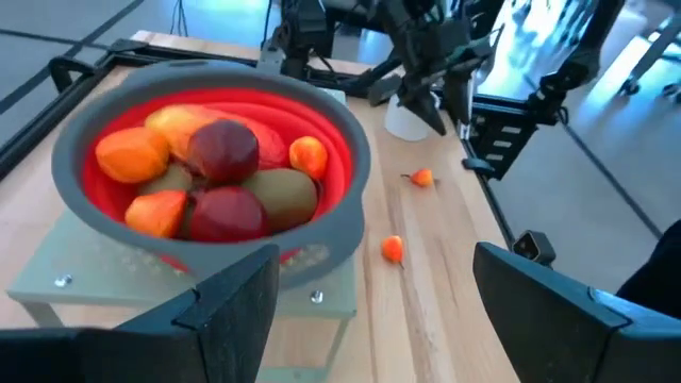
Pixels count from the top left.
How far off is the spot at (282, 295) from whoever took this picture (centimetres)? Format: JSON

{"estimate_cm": 25.0}

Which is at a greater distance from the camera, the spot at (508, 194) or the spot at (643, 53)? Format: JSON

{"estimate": "spot at (643, 53)"}

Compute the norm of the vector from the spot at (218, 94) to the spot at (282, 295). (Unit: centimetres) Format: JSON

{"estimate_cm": 18.3}

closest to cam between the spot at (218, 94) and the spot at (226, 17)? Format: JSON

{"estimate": "spot at (218, 94)"}

